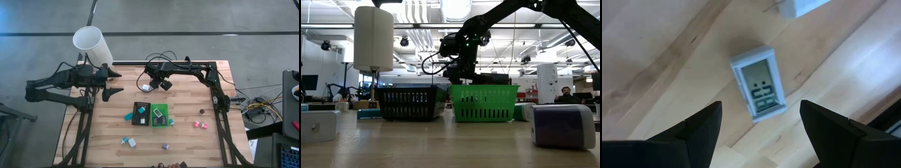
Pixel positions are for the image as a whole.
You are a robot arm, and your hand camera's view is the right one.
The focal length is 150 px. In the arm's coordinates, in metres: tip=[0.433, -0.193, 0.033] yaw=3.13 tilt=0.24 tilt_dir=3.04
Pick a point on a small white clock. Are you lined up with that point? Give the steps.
Small white clock: pixel (758, 84)
Spot straight below the gripper: (756, 94)
Offset right in the image ≈ 0.002 m
Offset up in the image ≈ 0.010 m
Image right, in the arm's axes = (cos(yaw), sin(yaw)) = (cos(3.13), sin(3.13)) = (-1.000, 0.012)
Image up, in the arm's axes = (-sin(yaw), cos(yaw)) = (-0.012, -1.000)
Move = offset right × image right + offset up × image up = 0.002 × (-1.000, 0.012) + 0.010 × (-0.012, -1.000) = (-0.002, -0.010) m
Goal = tip + move = (0.433, -0.193) + (-0.002, -0.010) = (0.431, -0.203) m
Distance to move = √((-0.002)² + (-0.010)²) = 0.010 m
Lined up (within 0.02 m)? 0.010 < 0.02, so yes
